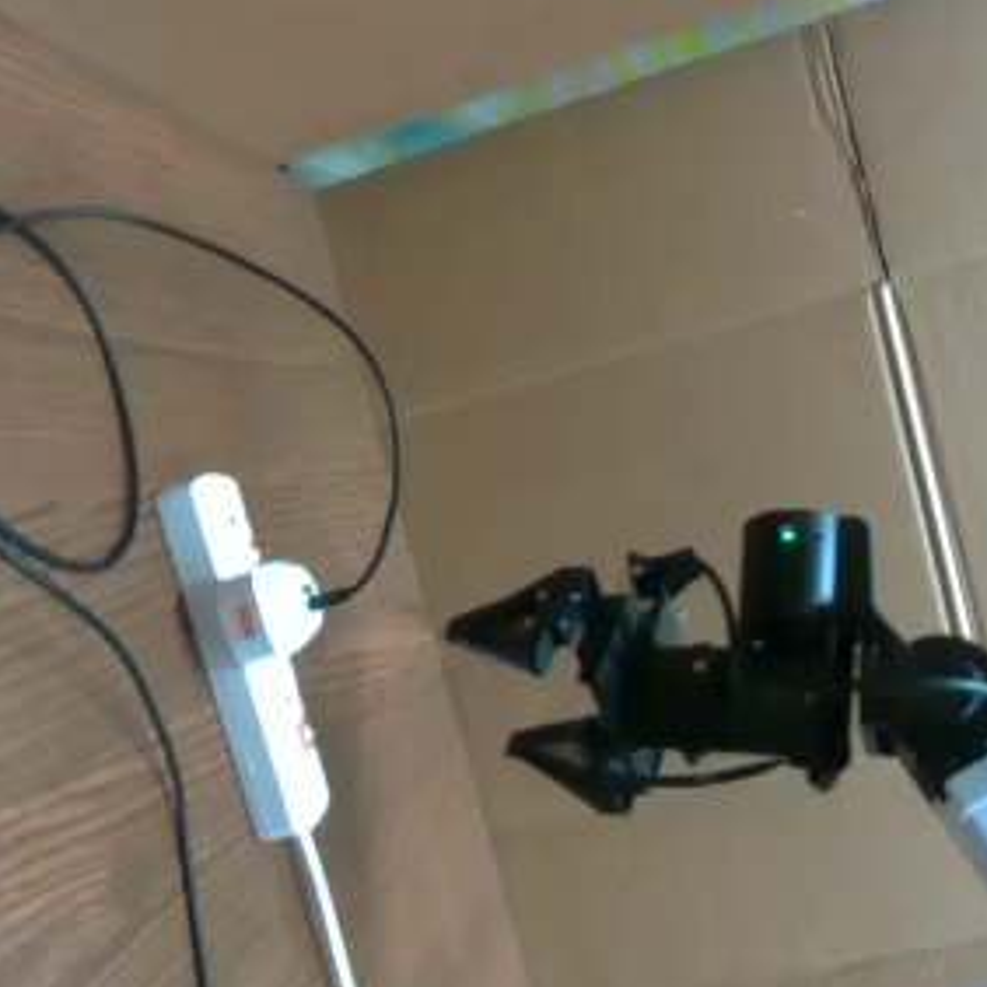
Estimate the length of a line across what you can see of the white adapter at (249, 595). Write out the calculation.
Actual size ≈ 20.7 cm
Endpoints: (212, 473), (318, 821)
Size in the image = √((318 - 212)² + (821 - 473)²) = 364 px
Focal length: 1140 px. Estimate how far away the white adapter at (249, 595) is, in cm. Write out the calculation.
Distance from the camera = focal length × actual size / size in the image = 1140 × 20.7 / 364 = 64.8 cm
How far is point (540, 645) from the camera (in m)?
0.59
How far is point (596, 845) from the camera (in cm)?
102.6
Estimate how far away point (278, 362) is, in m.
0.83
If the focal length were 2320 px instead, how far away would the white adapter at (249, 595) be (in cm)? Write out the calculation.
Distance from the camera = focal length × actual size / size in the image = 2320 × 20.7 / 364 = 131.9 cm
